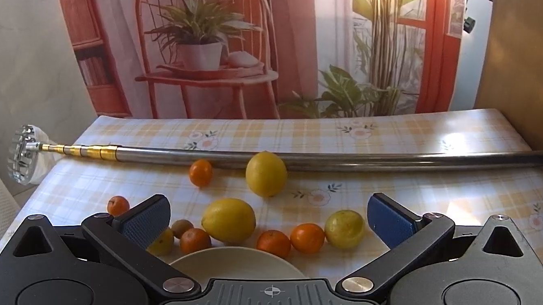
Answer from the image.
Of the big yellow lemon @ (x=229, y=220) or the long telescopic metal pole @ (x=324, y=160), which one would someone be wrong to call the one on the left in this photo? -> the long telescopic metal pole
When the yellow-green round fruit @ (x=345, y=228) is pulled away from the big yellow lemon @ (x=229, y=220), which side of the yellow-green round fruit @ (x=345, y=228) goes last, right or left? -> left
